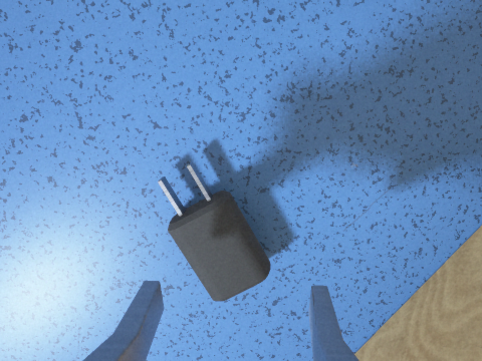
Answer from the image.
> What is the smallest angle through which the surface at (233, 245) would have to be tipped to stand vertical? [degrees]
86
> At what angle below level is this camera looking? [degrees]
76
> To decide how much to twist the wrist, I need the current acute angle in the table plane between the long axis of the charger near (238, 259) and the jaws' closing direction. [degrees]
61
